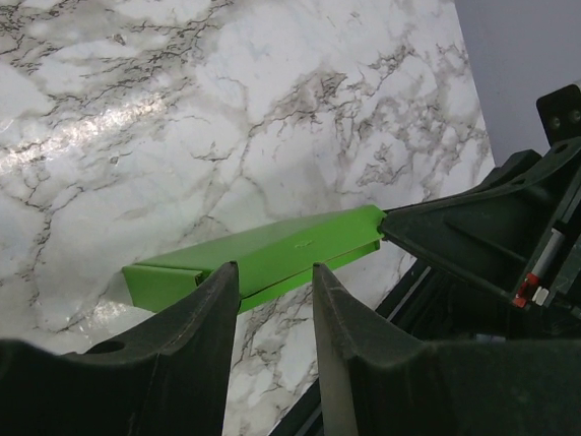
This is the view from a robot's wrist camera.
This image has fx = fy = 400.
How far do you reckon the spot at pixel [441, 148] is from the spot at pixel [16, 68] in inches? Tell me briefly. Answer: Close to 17 inches.
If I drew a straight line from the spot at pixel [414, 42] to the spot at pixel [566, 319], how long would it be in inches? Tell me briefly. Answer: ~13 inches
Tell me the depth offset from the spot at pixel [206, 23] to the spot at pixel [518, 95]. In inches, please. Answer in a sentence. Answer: The spot at pixel [518, 95] is 13 inches farther back.
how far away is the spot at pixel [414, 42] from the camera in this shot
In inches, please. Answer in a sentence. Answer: Its depth is about 18 inches.
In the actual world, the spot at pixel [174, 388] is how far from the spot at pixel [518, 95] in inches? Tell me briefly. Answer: Somewhere around 26 inches.
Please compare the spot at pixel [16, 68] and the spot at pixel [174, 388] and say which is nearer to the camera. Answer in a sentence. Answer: The spot at pixel [174, 388] is closer.
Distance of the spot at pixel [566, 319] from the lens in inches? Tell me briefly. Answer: Approximately 14 inches.
